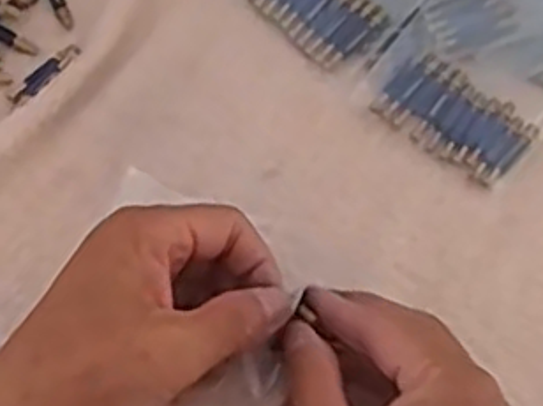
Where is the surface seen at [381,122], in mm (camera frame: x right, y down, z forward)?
(50, -36, 457)

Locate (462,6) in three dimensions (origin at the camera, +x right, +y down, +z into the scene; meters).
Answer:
(0.089, -0.092, 0.476)

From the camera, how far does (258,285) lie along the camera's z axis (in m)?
0.376

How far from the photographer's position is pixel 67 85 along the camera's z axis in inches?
17.54

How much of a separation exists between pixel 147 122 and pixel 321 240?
9.4 centimetres

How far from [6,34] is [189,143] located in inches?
4.00

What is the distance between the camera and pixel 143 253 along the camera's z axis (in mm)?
348

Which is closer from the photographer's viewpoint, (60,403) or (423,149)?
(60,403)

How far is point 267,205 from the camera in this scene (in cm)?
43.0

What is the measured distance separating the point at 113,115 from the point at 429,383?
19.0cm

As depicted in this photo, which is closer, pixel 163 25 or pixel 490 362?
pixel 490 362

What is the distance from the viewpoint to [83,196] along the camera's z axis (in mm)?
426

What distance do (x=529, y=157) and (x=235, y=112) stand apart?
0.435ft

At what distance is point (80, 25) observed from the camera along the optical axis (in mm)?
465

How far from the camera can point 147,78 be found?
454 millimetres

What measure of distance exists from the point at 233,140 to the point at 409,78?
0.282ft

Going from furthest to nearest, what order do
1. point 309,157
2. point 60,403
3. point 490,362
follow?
point 309,157
point 490,362
point 60,403

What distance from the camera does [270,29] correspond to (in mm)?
476

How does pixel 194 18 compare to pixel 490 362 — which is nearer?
pixel 490 362

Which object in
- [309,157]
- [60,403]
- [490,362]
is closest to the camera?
[60,403]

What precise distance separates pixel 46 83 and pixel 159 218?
12.2 centimetres

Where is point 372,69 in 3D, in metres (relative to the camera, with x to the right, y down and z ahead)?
(0.047, -0.061, 0.466)

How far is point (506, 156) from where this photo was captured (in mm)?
454
